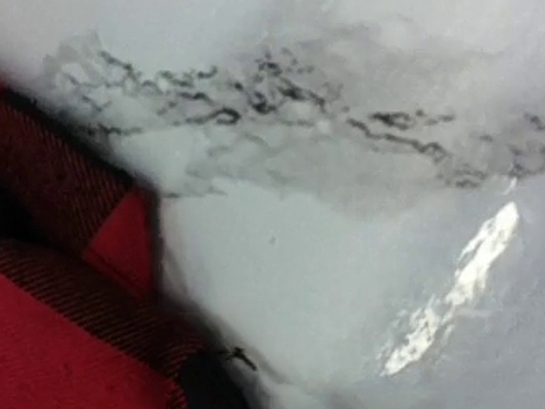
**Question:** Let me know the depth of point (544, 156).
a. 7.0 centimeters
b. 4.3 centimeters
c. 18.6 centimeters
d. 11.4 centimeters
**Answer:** a

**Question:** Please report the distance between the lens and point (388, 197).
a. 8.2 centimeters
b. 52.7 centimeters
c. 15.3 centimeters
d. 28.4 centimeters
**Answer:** a

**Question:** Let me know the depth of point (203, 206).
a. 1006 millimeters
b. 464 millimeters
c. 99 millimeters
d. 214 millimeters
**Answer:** c

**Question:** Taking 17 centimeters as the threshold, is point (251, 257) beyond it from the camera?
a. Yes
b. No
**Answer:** b

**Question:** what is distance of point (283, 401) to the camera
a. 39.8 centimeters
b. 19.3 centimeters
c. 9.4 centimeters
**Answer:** c

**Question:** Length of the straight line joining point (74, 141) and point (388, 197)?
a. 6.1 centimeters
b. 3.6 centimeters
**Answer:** a

